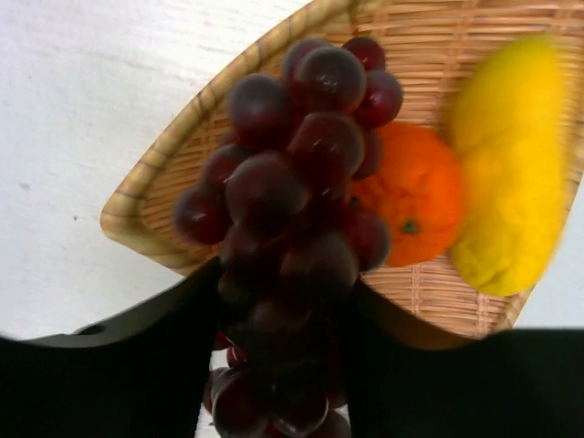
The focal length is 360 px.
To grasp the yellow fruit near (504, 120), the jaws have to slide right.
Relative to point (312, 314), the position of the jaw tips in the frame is higher.
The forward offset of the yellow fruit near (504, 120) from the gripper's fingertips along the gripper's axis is 0.045 m.
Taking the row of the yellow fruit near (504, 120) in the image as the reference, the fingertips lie below it.
